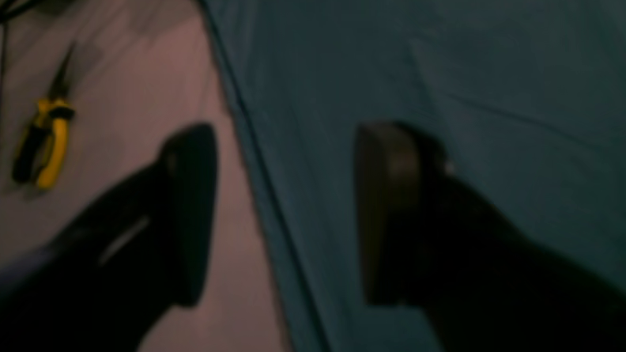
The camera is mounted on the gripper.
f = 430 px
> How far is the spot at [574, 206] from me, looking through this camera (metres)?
~0.303 m
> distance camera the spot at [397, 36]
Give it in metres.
~0.372 m
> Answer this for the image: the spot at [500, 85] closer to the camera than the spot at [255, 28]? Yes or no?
yes
